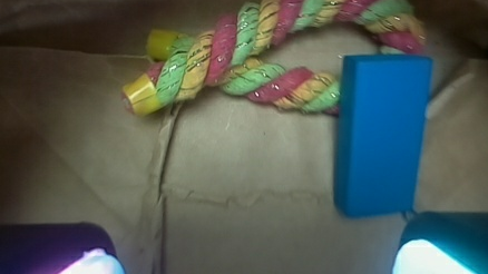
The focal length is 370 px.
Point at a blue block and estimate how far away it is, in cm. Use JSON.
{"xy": [384, 88], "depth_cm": 12.7}
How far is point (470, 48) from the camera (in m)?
0.16
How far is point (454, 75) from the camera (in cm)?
15.9
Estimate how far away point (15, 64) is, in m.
0.14
